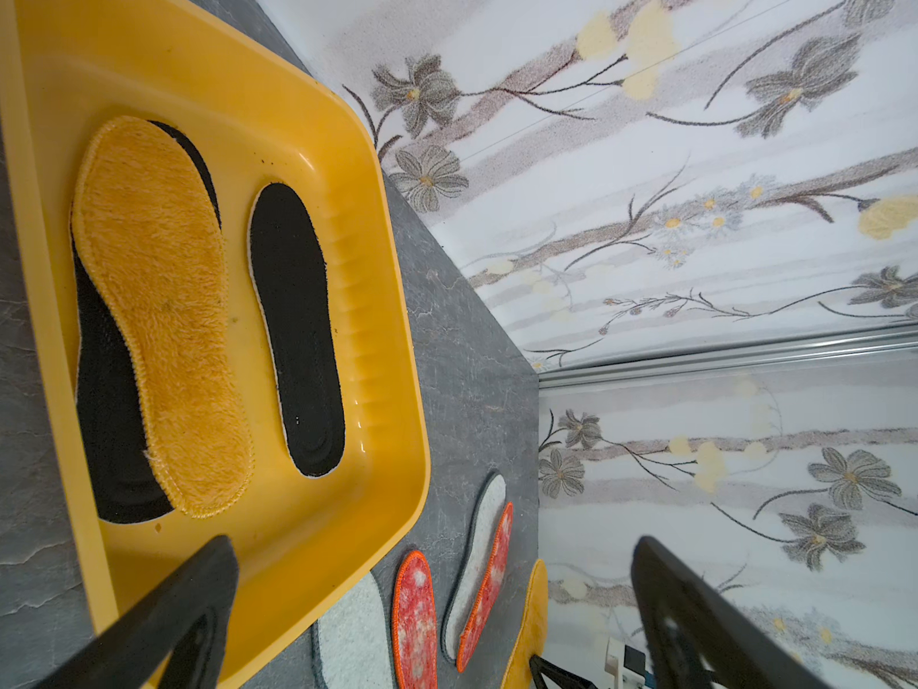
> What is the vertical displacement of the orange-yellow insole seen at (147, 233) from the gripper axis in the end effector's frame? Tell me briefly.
Move 3.9 cm up.
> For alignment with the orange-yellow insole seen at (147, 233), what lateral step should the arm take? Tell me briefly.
Just about 17.2 cm to the left.
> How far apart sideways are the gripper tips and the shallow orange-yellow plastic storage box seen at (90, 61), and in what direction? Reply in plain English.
Roughly 20.0 cm to the left for the shallow orange-yellow plastic storage box.
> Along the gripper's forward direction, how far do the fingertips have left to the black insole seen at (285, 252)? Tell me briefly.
25.6 cm ahead.
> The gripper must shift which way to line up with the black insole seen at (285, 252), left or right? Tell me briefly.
I'm going with left.
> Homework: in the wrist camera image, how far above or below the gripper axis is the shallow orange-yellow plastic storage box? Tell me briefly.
12.3 cm up.
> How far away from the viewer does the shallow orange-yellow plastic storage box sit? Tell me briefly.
Somewhere near 22.0 cm.
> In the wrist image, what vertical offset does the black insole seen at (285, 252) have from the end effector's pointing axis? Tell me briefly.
Nudge it 0.5 cm up.
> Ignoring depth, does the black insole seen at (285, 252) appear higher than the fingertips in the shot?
Yes.
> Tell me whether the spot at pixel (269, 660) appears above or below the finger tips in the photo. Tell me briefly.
The spot at pixel (269, 660) appears below the finger tips in the photo.
